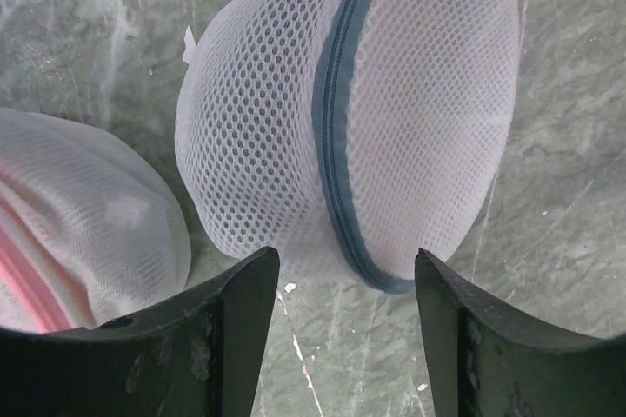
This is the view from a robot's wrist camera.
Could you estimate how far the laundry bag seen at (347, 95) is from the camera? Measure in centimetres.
11.0cm

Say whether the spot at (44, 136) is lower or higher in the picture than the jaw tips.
higher

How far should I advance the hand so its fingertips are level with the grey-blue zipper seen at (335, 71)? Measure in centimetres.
1.8cm

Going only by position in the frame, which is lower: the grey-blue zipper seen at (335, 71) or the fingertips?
the fingertips

